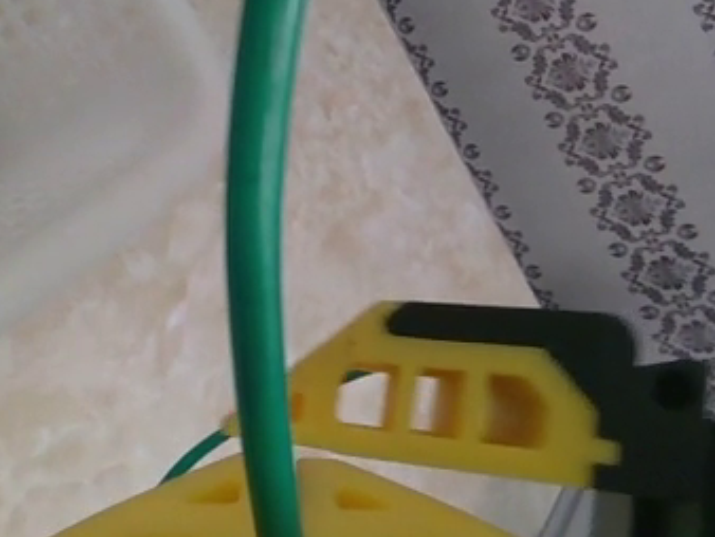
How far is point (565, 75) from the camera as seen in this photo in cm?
64.1

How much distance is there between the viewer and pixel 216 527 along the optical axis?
76mm

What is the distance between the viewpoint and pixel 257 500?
63 millimetres

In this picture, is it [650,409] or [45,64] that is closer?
[650,409]

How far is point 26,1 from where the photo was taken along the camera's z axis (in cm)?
30.0

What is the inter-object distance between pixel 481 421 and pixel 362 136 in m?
0.426

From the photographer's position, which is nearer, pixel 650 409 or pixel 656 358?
pixel 650 409

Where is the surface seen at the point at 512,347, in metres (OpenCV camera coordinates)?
(0.025, 0.013, 0.139)

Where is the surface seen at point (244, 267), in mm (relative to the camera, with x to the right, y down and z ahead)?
(-8, 0, 55)

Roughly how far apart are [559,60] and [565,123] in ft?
0.169

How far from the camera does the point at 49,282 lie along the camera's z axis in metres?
0.240

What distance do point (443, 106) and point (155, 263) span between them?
37.2cm

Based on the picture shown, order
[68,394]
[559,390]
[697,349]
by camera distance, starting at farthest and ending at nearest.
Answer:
[697,349], [68,394], [559,390]

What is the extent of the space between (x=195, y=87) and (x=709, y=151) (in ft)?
1.463

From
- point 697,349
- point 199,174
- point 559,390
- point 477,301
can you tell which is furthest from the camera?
point 697,349

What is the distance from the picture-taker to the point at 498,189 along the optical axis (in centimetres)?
71.6

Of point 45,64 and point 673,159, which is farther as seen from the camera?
point 673,159

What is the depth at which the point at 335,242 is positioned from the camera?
19.84 inches

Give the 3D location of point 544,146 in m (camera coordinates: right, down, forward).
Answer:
(0.149, -0.098, 0.677)

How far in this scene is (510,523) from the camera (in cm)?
57.1

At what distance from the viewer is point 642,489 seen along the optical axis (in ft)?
0.441

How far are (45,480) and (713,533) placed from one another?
267mm

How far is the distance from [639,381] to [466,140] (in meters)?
0.588
